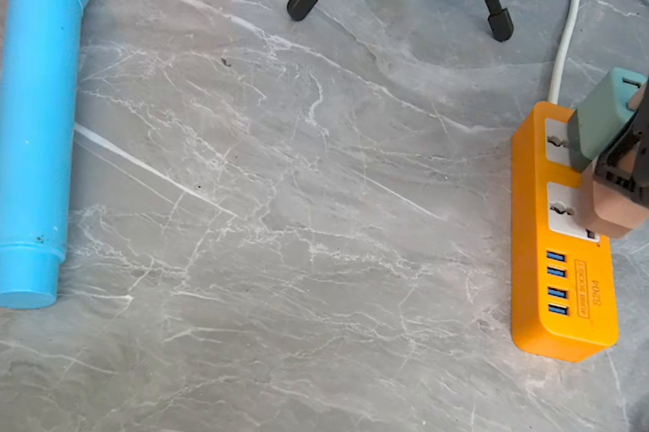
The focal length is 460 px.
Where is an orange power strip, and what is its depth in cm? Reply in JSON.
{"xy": [563, 290], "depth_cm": 26.2}
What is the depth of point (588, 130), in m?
0.280
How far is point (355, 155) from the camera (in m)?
0.302
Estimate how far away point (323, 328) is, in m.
0.254
